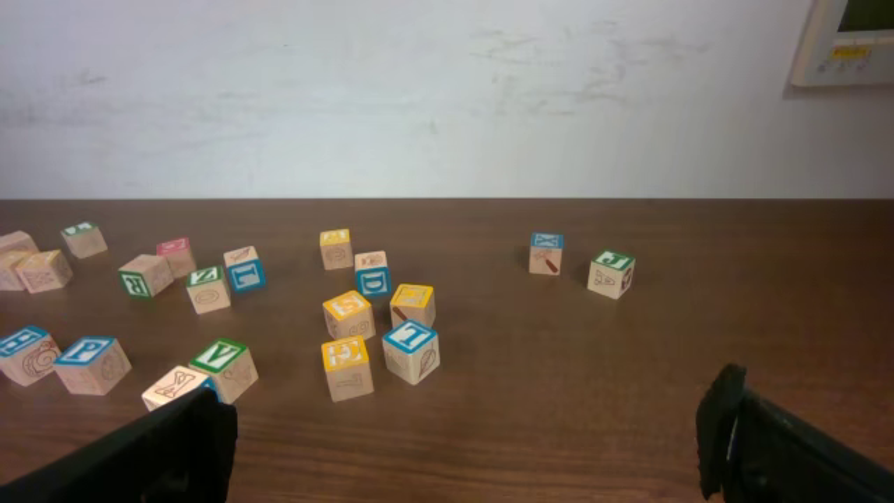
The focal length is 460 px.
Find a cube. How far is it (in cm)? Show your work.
Pixel: (411, 341)
Edges: (389, 369), (435, 331)
Size in pixels = √((435 - 389)² + (369 - 331)²) = 60 px
Real size ≈ 4.6 cm
Depth = focal length × real size / size in pixels = 460 × 4.6 / 60 = 35.3 cm
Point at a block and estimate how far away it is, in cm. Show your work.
Pixel: (91, 365)
Edges: (75, 344), (111, 387)
Size in pixels = √((111 - 75)² + (387 - 344)²) = 56 px
Real size ≈ 4.2 cm
Depth = focal length × real size / size in pixels = 460 × 4.2 / 56 = 34.5 cm
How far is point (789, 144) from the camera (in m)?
0.553
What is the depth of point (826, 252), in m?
0.468
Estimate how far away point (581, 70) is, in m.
0.536
